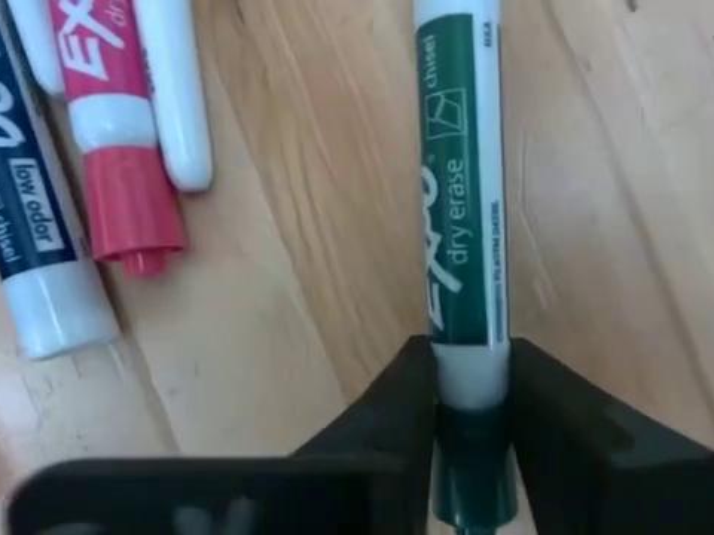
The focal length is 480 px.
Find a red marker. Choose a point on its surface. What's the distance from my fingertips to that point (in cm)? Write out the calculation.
Where the fingertips would meet: pixel (469, 352), depth ~ 10.9 cm
Red marker: pixel (139, 232), depth ~ 9.4 cm
Forward = object depth - fingertip depth = 9.4 - 10.9 = -1.5 cm
Right of the fingertips ~ -6.6 cm
Down from the fingertips ~ -2.6 cm
Distance = sqrt(forward**2 + right**2 + down**2) = sqrt((-1.5)**2 + (-6.6)**2 + (-2.6)**2) = 7.3 cm
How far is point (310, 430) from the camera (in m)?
0.108
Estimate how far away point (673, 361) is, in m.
0.100
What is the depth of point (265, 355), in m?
0.108
